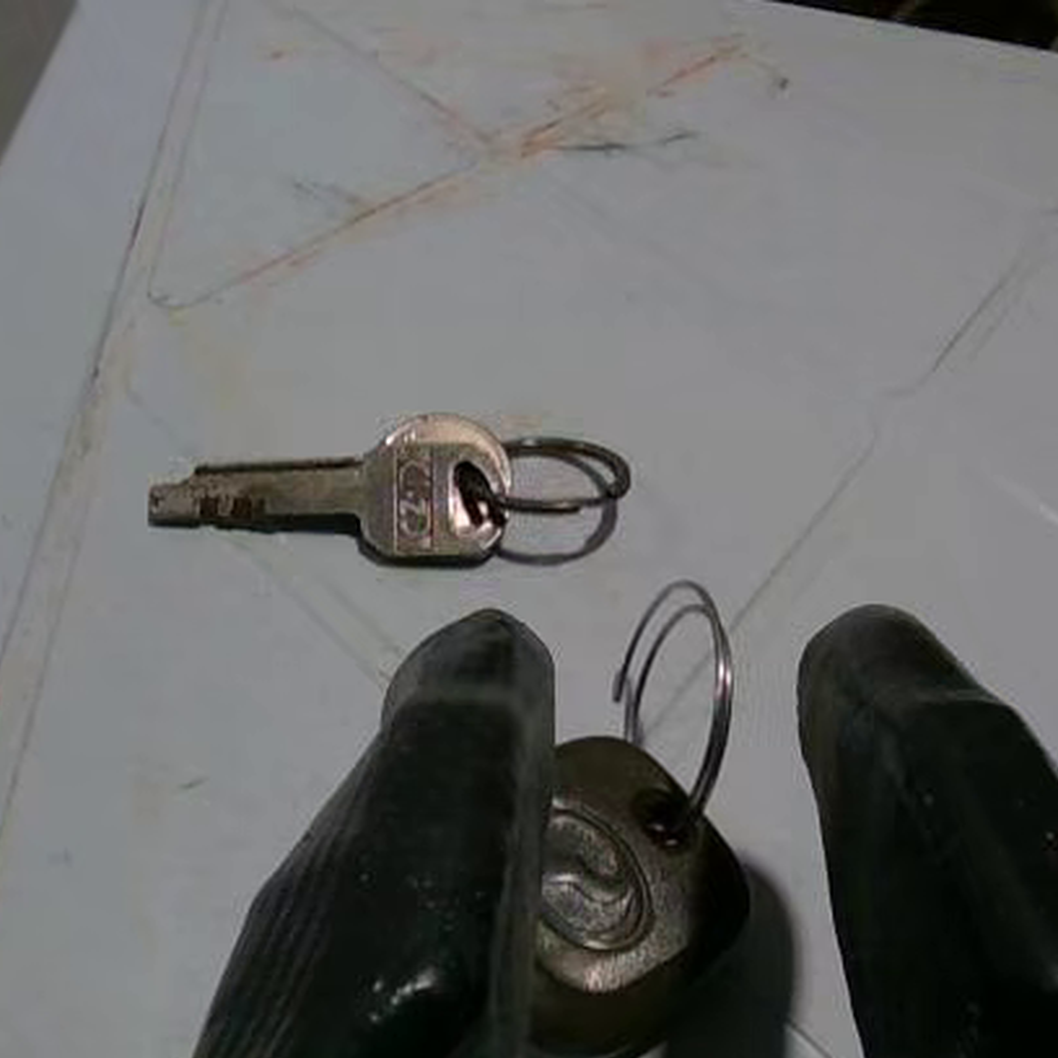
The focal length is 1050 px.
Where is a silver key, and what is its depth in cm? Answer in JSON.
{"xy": [408, 499], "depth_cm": 15.1}
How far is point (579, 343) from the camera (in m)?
0.188
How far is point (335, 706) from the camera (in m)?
0.135
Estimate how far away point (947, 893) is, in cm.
6.6
